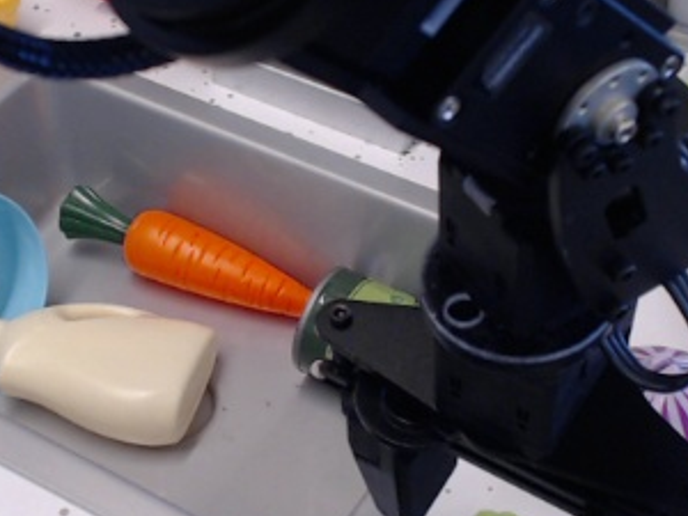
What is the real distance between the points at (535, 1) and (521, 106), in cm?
1.9
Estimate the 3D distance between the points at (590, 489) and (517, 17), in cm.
15.6
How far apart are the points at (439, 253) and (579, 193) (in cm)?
6.2
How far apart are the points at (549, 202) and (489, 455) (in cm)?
8.2
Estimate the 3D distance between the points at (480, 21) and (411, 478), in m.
0.183
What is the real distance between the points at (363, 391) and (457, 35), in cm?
15.1
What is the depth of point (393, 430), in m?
0.332
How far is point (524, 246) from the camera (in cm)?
24.5
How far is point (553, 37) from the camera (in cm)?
19.7
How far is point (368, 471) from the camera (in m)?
0.350
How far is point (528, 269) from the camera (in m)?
0.249
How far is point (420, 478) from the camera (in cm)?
36.4
